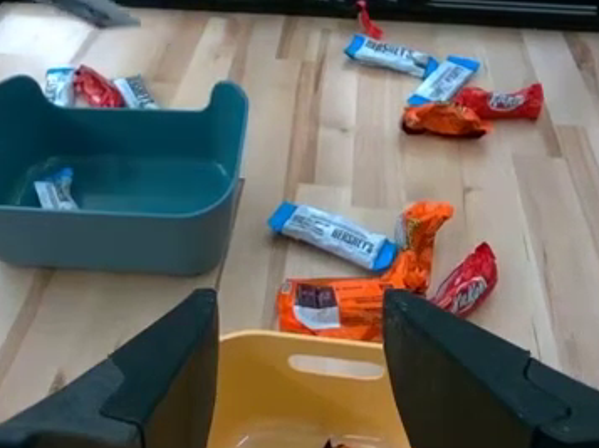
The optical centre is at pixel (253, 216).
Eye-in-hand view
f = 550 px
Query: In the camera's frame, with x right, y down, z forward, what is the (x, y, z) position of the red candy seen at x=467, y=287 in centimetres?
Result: [13.7, 4.6, 34.8]
